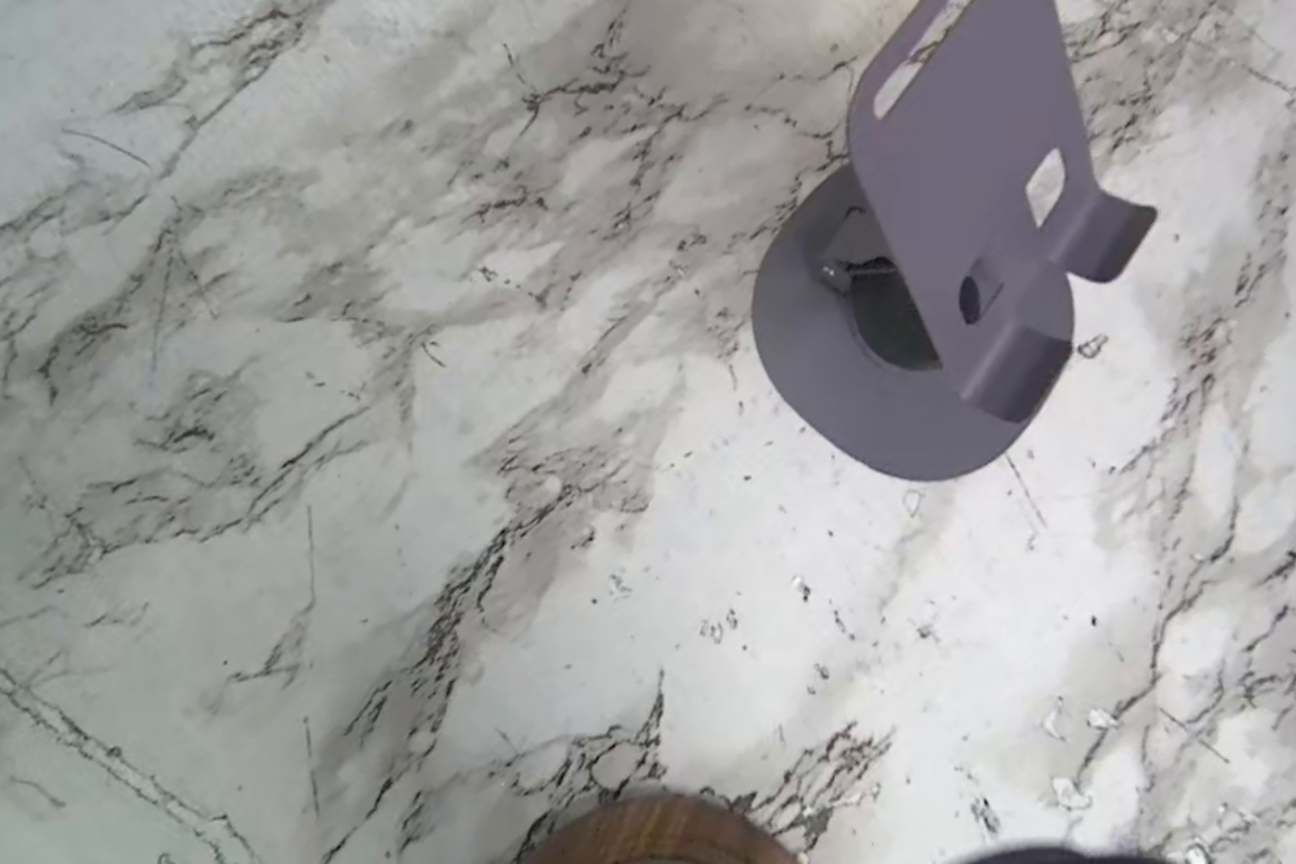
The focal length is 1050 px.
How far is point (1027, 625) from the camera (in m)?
0.260
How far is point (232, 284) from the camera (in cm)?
27.8
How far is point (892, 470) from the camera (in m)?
0.269
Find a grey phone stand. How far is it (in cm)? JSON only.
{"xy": [914, 263], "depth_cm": 19.7}
